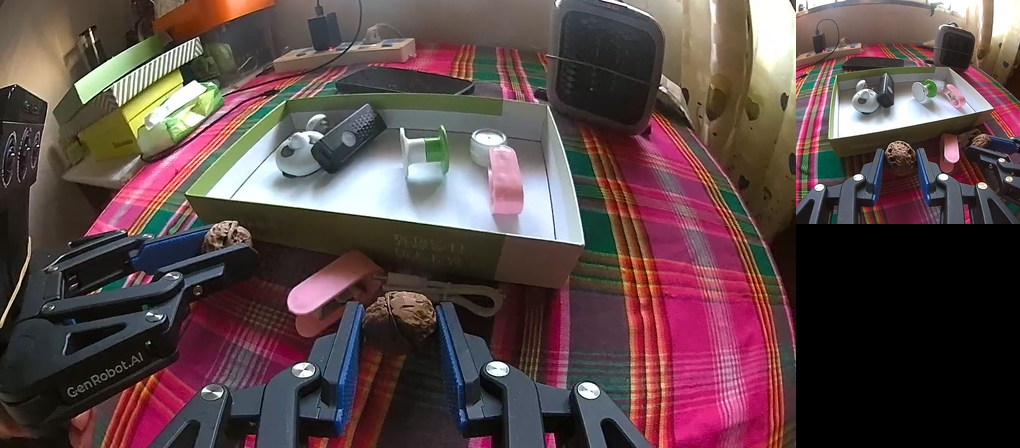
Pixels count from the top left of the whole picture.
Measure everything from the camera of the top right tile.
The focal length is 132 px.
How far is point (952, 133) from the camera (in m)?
0.179
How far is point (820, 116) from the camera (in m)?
0.182
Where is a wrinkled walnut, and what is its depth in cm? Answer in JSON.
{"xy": [900, 157], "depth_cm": 10.4}
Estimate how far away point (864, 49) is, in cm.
44.0
